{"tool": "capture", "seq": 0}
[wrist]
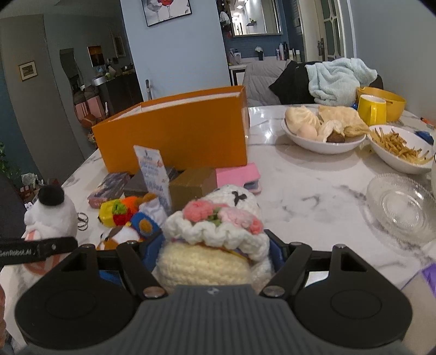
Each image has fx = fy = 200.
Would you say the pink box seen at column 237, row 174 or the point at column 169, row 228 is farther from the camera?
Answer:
The pink box seen at column 237, row 174
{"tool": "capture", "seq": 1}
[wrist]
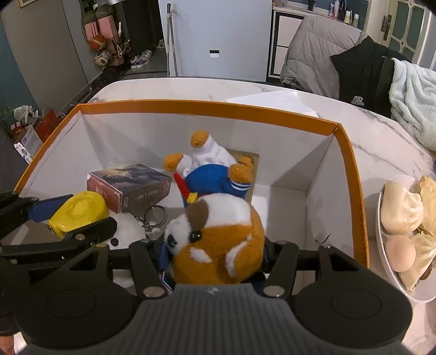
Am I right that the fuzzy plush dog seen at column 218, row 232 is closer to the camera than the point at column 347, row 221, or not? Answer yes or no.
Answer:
Yes
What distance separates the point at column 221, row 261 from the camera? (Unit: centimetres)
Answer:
9.2 cm
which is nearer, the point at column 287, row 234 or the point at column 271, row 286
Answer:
The point at column 271, row 286
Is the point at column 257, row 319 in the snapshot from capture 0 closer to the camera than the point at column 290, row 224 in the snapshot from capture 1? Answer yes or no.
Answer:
Yes
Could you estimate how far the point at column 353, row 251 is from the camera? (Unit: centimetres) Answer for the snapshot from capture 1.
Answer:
11.2 cm
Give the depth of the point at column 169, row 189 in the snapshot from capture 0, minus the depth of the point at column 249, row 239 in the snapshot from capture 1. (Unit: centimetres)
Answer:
15.0 cm
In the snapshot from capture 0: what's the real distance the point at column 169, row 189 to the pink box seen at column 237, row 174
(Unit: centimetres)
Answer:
12.4 cm
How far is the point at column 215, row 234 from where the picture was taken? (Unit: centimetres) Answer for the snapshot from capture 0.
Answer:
9.2 cm
